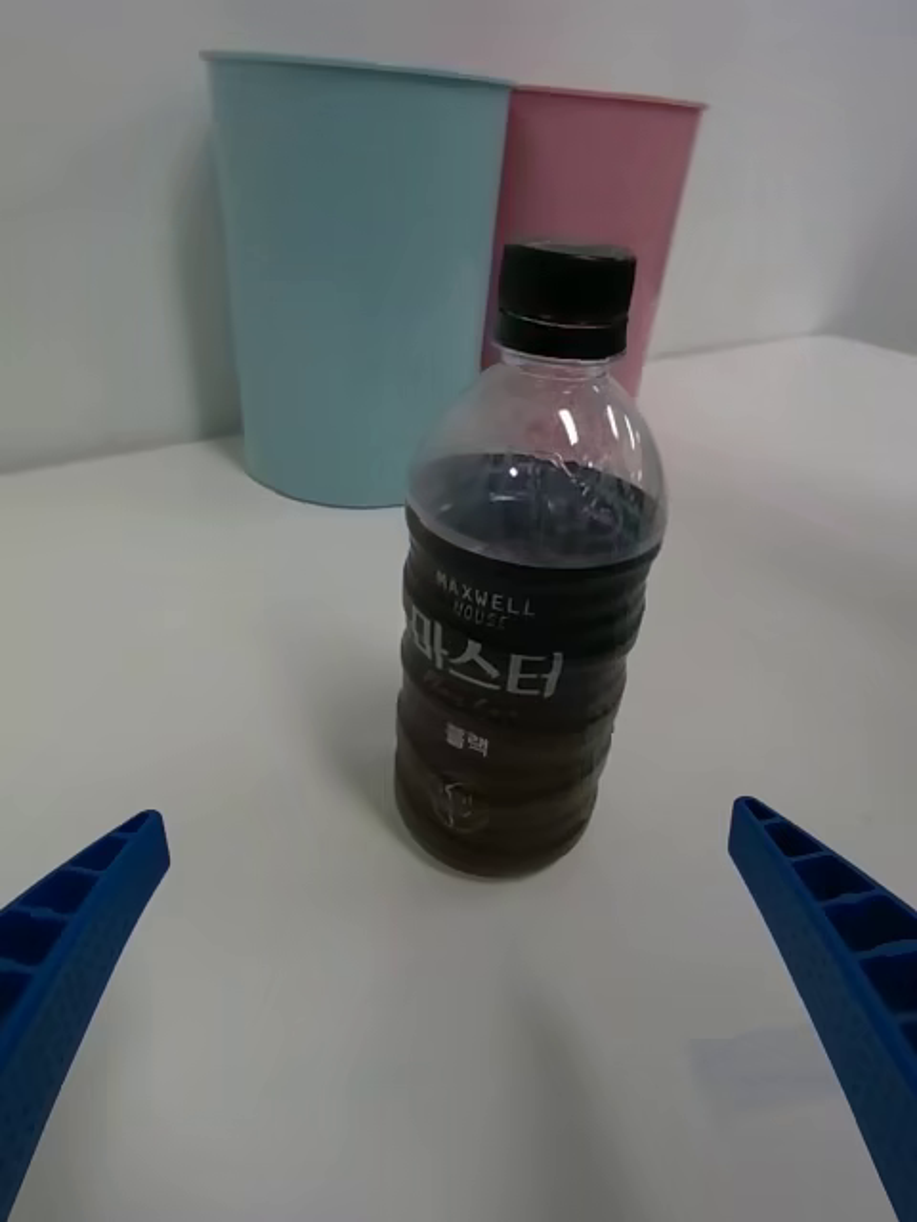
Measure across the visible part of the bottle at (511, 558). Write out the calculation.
Physical size ≈ 6.2 cm
Edge pixels: (409, 554), (649, 565)
Apparent size = √((649 - 409)² + (565 - 554)²) = 240 px
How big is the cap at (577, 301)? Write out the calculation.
Physical size ≈ 2.9 cm
Edge pixels: (498, 297), (630, 304)
Apparent size = √((630 - 498)² + (304 - 297)²) = 132 px
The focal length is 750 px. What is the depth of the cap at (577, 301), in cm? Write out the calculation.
Distance from the camera = focal length × physical size / apparent size = 750 × 2.9 / 132 = 16.5 cm
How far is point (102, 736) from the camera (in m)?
0.284
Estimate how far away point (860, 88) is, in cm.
75.6
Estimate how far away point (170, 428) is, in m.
0.516
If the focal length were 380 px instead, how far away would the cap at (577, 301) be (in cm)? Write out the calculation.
Distance from the camera = focal length × physical size / apparent size = 380 × 2.9 / 132 = 8.3 cm
